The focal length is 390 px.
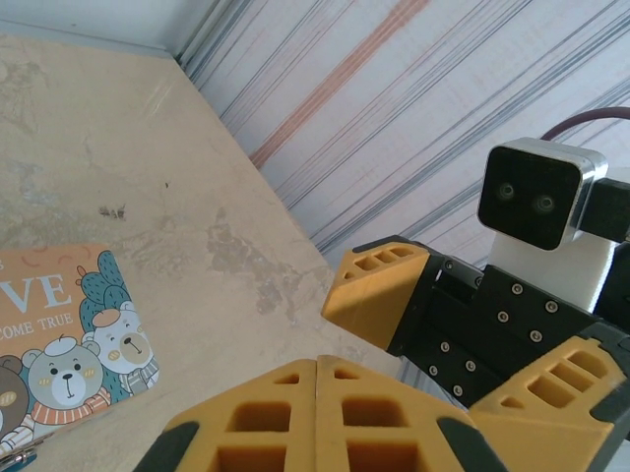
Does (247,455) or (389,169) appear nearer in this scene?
(247,455)

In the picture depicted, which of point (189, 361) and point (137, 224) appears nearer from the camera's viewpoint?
point (189, 361)

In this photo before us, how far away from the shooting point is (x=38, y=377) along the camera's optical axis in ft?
0.789

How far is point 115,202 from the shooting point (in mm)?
448

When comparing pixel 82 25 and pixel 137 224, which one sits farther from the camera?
pixel 82 25

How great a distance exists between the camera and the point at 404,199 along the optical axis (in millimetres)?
691

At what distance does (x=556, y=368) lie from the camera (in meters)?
0.126

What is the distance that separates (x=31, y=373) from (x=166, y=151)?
38.6cm

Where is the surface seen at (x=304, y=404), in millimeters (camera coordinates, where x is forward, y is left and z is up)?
(68, 1, -31)

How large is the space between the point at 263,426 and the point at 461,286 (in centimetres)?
15.9

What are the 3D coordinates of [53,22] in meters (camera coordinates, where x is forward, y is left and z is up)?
(0.597, 0.405, 0.333)

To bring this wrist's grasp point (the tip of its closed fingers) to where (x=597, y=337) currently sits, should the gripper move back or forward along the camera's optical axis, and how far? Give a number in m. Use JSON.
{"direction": "forward", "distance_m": 0.046}

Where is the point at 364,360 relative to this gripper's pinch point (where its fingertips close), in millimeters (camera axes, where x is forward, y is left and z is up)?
(528, -86, -172)

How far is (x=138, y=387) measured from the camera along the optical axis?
280 millimetres

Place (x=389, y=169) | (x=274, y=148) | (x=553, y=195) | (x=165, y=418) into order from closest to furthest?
(x=553, y=195) → (x=165, y=418) → (x=389, y=169) → (x=274, y=148)

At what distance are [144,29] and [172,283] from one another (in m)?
0.563

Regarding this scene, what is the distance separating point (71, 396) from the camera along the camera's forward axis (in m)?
0.247

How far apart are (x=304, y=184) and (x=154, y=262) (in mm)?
384

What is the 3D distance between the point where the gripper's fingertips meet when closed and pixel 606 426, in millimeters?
83

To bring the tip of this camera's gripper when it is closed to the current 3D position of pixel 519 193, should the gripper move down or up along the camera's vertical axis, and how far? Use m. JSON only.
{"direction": "up", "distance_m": 0.052}

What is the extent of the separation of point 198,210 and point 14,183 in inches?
8.42

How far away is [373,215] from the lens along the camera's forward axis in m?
0.721

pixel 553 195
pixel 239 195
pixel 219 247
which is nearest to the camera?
pixel 553 195

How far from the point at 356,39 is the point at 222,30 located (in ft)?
0.895

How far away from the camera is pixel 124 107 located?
549mm

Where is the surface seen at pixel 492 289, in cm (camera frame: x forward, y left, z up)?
(18.5, -8.8, -2.7)

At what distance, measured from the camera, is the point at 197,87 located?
79.6 cm
